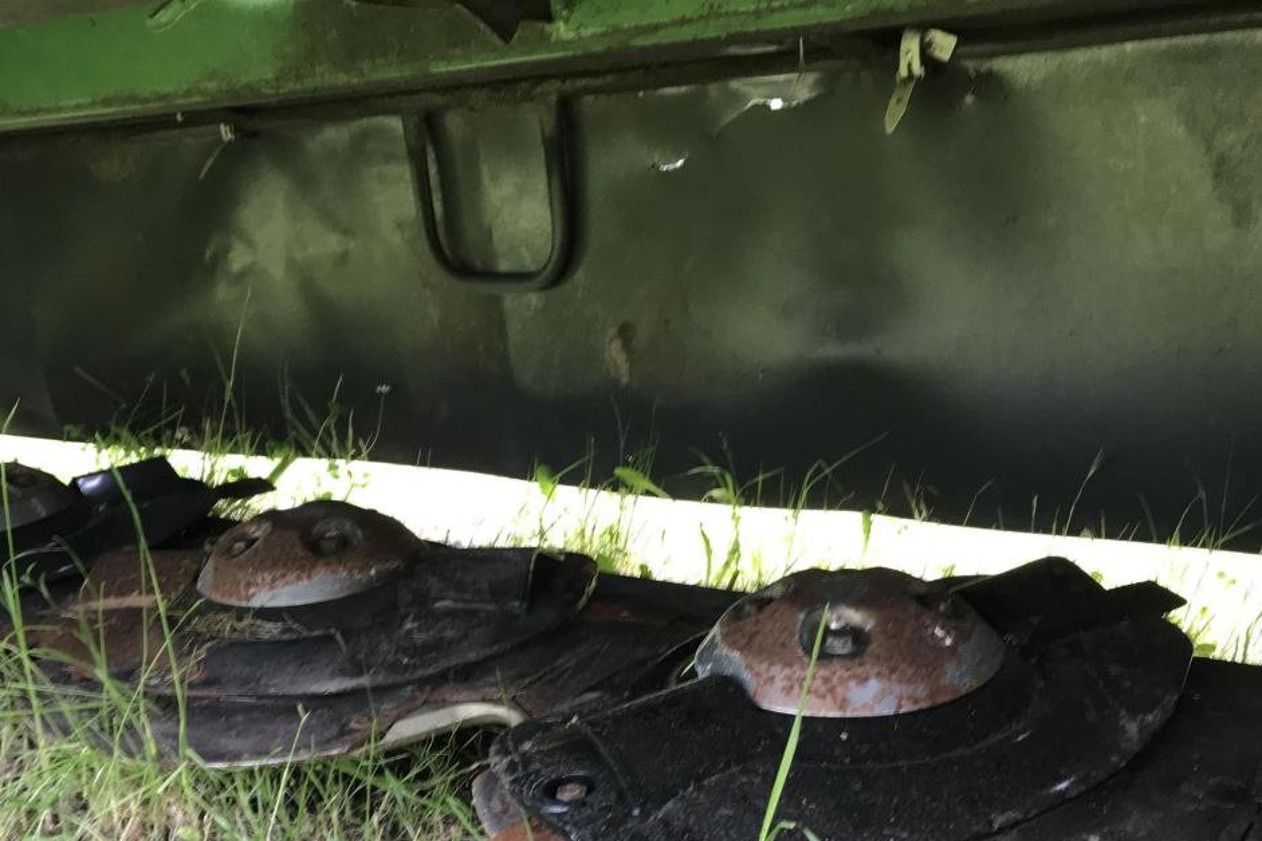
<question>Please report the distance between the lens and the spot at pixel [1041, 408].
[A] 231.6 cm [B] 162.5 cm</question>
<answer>[B] 162.5 cm</answer>
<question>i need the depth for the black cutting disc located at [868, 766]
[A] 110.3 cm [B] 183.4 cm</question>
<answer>[A] 110.3 cm</answer>
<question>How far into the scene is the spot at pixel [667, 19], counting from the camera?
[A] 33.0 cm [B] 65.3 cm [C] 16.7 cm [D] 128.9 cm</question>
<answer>[D] 128.9 cm</answer>
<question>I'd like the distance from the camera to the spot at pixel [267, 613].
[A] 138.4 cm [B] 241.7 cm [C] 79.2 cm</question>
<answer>[A] 138.4 cm</answer>
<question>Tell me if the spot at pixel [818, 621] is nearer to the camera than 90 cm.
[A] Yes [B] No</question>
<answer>[B] No</answer>
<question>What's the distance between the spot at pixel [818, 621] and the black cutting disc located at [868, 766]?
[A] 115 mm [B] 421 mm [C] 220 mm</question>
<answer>[A] 115 mm</answer>
